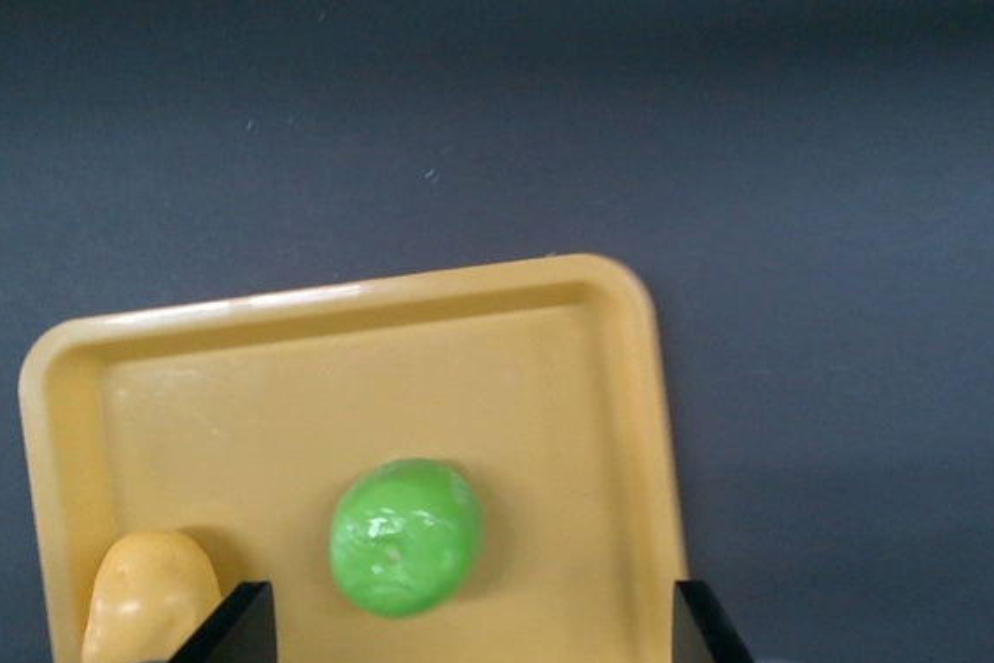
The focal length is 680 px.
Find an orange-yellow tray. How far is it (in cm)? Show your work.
Pixel: (223, 420)
Opposite edges: (44, 576), (676, 497)
Span in pixels = √((676 − 44)² + (576 − 497)²) = 637 px
Actual span ≈ 32.1 cm
Depth = focal length × actual span / span in pixels = 680 × 32.1 / 637 = 34.3 cm
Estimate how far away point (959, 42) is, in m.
0.382
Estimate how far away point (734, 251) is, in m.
0.380
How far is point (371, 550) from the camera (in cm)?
30.8
